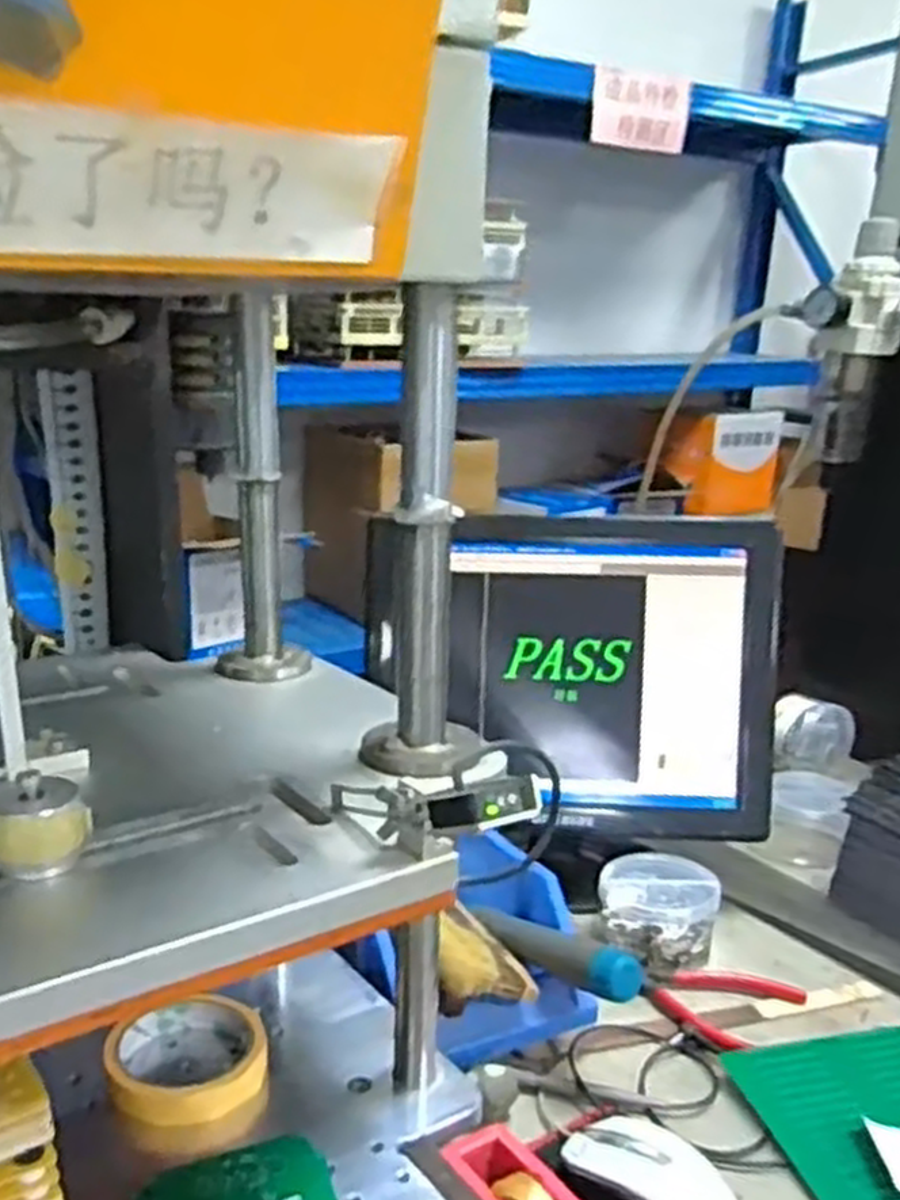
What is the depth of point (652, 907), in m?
0.860
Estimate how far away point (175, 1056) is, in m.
0.601
